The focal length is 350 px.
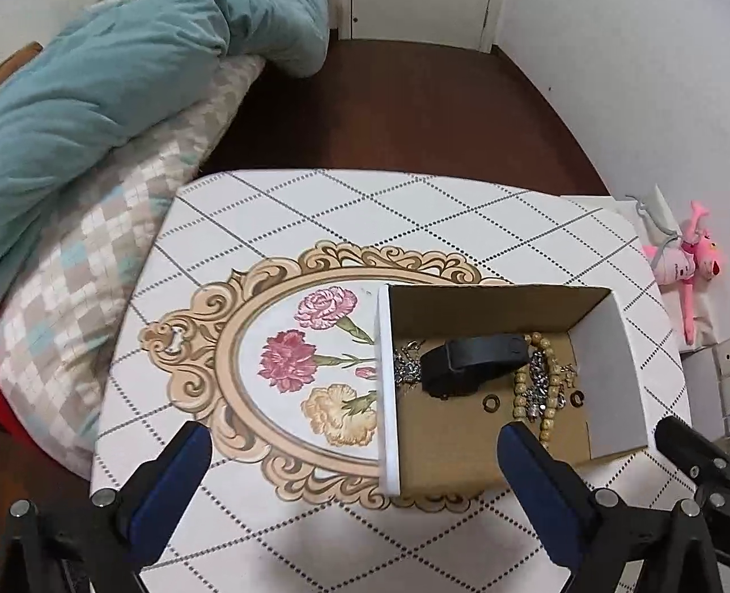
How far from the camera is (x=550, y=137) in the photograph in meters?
1.252

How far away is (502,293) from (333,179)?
221 millimetres

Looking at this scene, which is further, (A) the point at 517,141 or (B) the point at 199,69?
(A) the point at 517,141

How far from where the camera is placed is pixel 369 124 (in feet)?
3.874

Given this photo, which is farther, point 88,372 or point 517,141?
point 517,141

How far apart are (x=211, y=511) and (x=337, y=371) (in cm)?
14.2

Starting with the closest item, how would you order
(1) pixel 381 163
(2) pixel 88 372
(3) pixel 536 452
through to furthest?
(3) pixel 536 452 < (2) pixel 88 372 < (1) pixel 381 163

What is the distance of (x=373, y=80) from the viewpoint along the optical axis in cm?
138.5

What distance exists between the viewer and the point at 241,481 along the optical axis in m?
0.207

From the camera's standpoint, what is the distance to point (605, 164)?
950 mm

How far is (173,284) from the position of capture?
11.22 inches

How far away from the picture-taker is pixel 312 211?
0.330m

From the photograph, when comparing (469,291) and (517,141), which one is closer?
(469,291)

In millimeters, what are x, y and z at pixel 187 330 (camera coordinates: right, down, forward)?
(-148, 27, 264)

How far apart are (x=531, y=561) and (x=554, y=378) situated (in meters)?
0.144

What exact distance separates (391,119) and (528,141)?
1.839ft

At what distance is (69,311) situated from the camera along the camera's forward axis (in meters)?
0.245

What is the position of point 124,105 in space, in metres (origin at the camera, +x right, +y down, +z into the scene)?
(-0.273, -0.229, 0.287)

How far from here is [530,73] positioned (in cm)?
136.6

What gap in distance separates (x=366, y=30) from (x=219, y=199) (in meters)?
2.012

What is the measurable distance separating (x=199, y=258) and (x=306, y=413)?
17.7 cm

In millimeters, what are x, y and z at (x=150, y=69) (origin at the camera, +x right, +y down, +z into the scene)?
(-253, -282, 294)

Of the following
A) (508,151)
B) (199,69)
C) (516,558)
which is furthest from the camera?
(508,151)
